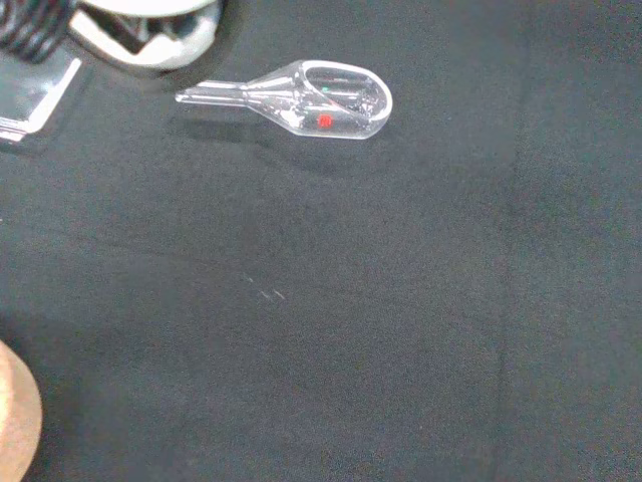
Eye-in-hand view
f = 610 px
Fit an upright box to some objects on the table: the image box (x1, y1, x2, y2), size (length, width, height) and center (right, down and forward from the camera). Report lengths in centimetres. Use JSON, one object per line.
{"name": "clear glass funnel", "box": [176, 60, 392, 140], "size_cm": [10.9, 3.2, 1.8], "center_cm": [-1.9, -7.3, 31.4]}

